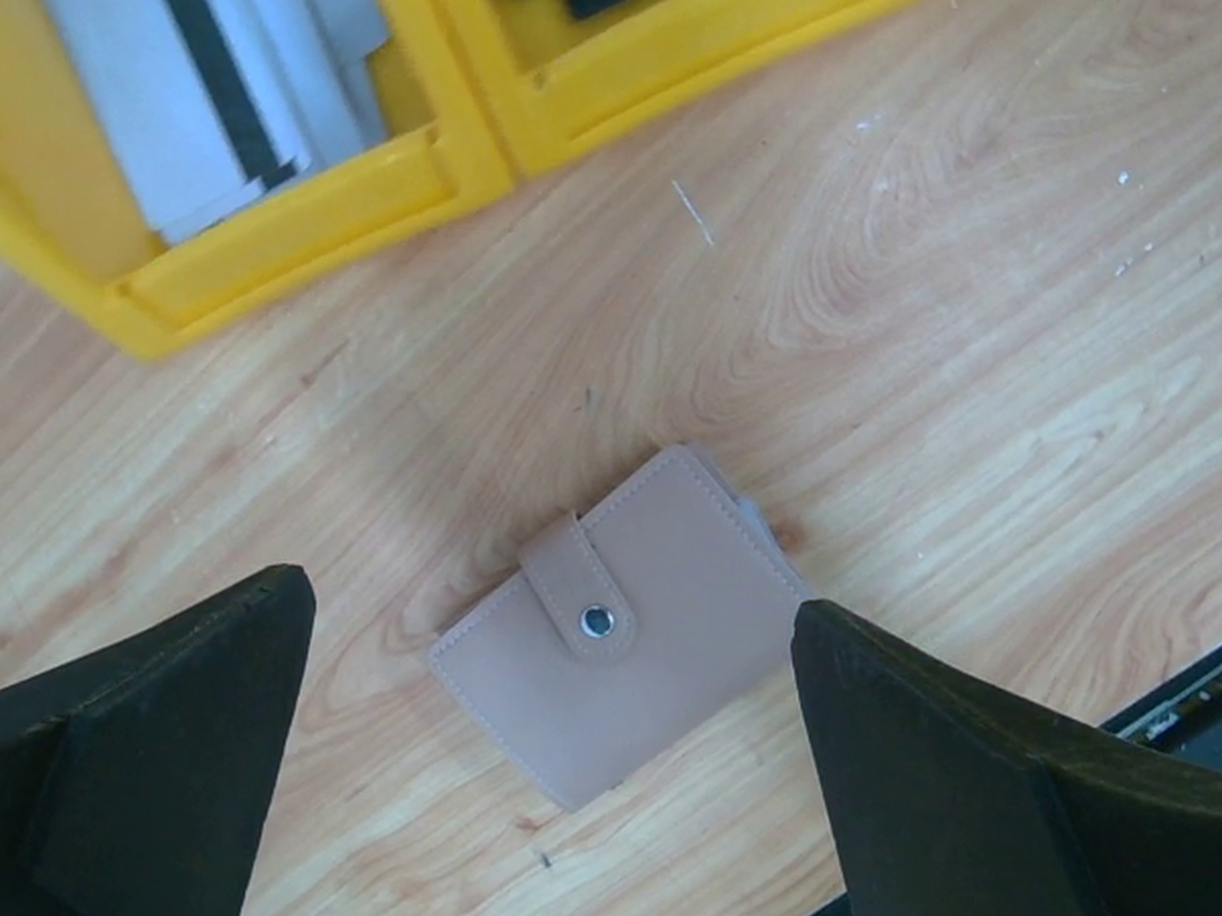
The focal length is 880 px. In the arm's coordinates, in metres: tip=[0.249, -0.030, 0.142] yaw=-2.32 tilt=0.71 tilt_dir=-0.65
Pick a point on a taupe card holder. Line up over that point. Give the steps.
Taupe card holder: pixel (635, 627)
Going straight down, the gripper lands at: (579, 486)
Gap right in the picture ~ 0.019 m
Gap up in the picture ~ -0.038 m
Picture right, in the arm's axes = (cos(yaw), sin(yaw)) = (cos(-2.32), sin(-2.32)) = (-0.681, -0.732)
Picture up, in the arm's axes = (-sin(yaw), cos(yaw)) = (0.732, -0.681)
Move = gap right * picture right + gap up * picture up = 0.019 * (-0.681, -0.732) + (-0.038) * (0.732, -0.681) = (-0.041, 0.012) m
New position = tip + move = (0.249, -0.030) + (-0.041, 0.012) = (0.208, -0.018) m
Length of the move = sqrt((-0.041)**2 + 0.012**2) = 0.043 m
Lined up before moving (within 0.02 m)? 0.043 >= 0.02, so no
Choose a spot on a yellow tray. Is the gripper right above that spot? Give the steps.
Yellow tray: pixel (509, 86)
Going straight down, the gripper lands at: (579, 486)
Gap right in the picture ~ -0.017 m
Gap up in the picture ~ 0.106 m
Picture right, in the arm's axes = (cos(yaw), sin(yaw)) = (cos(-2.32), sin(-2.32)) = (-0.681, -0.732)
Picture up, in the arm's axes = (-sin(yaw), cos(yaw)) = (0.732, -0.681)
Move = gap right * picture right + gap up * picture up = -0.017 * (-0.681, -0.732) + 0.106 * (0.732, -0.681) = (0.089, -0.060) m
New position = tip + move = (0.249, -0.030) + (0.089, -0.060) = (0.338, -0.090) m
Length of the move = sqrt(0.089**2 + (-0.060)**2) = 0.107 m
Lined up (within 0.02 m)? 0.107 >= 0.02, so no
